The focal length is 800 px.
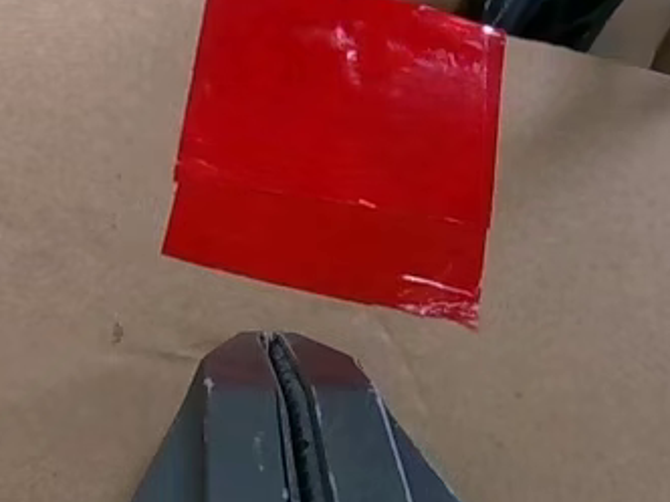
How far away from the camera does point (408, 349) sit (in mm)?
106

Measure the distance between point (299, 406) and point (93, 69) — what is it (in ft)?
0.210

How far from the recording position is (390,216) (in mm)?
114

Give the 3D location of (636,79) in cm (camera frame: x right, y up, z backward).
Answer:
(4.6, 2.6, -13.1)

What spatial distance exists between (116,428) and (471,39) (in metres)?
0.079

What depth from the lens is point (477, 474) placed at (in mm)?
100

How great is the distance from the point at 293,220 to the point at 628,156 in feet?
0.168

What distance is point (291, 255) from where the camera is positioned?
10.9 cm

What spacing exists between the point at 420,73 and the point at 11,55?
60 mm

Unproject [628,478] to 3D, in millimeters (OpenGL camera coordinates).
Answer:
(36, -29, -104)

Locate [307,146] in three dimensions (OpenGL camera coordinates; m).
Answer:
(-0.004, 0.015, -0.115)

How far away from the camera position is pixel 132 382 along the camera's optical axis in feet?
0.315

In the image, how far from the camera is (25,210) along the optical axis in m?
0.102

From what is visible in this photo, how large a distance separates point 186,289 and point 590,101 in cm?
6.8

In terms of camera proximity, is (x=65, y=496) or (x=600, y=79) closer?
(x=65, y=496)

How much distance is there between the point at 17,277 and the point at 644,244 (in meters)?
0.086

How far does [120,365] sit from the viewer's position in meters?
0.097

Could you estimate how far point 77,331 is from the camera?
0.097 meters

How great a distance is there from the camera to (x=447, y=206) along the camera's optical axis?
0.115m
